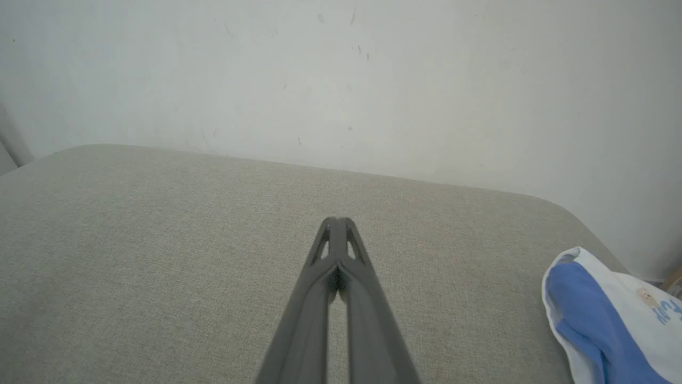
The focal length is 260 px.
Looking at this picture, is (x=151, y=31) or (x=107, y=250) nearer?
(x=107, y=250)

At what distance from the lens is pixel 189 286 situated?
0.260 m

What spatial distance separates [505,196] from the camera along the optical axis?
1.545 ft

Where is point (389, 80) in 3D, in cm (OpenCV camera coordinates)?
(10.1, -22.2, 52.8)

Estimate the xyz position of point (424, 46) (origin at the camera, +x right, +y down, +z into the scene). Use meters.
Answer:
(0.158, -0.269, 0.482)

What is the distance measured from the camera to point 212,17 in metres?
0.521

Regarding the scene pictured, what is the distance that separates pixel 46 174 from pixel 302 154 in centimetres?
47.7

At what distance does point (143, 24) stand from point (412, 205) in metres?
0.678

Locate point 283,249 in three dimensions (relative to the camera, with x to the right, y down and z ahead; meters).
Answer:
(-0.064, 0.067, 0.305)

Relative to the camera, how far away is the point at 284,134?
25.27 inches

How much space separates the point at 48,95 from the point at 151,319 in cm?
88.8

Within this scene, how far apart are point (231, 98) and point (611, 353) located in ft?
2.326

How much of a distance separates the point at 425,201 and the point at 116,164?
0.544 m

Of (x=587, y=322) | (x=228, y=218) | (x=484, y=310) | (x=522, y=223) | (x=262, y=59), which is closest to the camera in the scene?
(x=587, y=322)

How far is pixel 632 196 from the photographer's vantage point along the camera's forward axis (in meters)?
0.565

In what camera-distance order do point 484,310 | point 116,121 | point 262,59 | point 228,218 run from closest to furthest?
point 484,310
point 228,218
point 262,59
point 116,121

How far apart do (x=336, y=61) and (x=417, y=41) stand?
0.519 feet

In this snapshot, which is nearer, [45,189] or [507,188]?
[45,189]

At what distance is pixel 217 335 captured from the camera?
227mm

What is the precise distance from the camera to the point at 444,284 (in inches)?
11.01

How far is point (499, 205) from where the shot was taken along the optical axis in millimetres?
437

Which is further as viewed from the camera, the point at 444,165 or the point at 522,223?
the point at 444,165

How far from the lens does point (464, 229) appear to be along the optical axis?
36.3 cm
